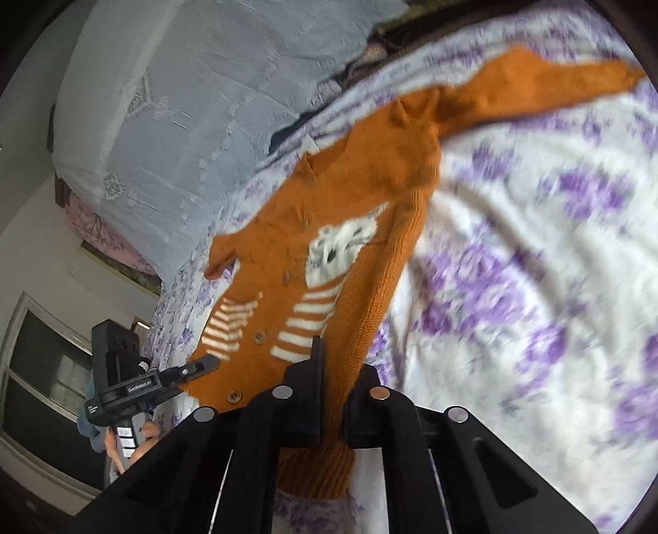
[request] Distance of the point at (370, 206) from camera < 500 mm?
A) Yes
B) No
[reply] A
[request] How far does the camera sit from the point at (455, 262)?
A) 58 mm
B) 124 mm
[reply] B
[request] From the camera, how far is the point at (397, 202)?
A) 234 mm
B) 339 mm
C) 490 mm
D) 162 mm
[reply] D
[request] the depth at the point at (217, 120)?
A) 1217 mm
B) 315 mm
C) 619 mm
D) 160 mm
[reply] C
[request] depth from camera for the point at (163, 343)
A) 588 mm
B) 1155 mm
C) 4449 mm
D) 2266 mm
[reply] A
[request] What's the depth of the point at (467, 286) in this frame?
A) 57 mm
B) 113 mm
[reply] B
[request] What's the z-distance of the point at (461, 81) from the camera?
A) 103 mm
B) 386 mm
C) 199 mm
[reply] C
